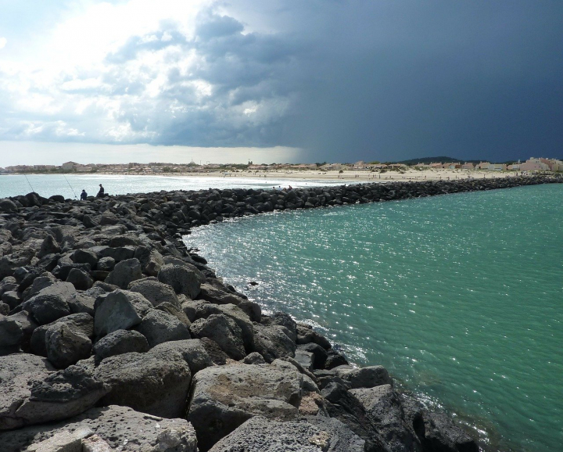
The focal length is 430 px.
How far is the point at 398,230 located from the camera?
66.3 feet

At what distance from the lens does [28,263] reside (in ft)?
28.0

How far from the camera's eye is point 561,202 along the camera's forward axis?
37156 millimetres

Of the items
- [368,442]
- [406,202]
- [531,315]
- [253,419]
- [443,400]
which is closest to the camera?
[253,419]

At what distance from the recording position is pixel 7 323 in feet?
14.8

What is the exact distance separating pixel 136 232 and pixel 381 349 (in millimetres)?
8160

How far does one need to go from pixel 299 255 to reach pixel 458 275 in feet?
16.9

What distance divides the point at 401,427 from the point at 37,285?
5.32 metres

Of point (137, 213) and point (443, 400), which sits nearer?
point (443, 400)

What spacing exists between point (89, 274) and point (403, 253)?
10606 mm

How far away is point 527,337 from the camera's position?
7.65 m

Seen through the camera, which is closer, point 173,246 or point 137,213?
point 173,246

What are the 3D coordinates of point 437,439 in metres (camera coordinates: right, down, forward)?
(1.67, 2.29, 4.59)

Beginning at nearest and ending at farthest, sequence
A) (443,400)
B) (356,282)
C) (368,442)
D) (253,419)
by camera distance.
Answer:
(253,419)
(368,442)
(443,400)
(356,282)

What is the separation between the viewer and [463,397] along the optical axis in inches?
228

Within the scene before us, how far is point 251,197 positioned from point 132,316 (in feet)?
81.0

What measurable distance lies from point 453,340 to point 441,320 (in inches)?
37.9

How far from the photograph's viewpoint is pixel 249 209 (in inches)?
1063

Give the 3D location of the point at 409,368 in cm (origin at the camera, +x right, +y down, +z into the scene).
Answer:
(196, 219, 657)

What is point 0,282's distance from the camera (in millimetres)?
7059

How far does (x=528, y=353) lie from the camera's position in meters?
7.04

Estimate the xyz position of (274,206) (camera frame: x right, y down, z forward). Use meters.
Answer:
(-0.50, -1.28, 28.67)

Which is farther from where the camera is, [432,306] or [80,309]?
[432,306]
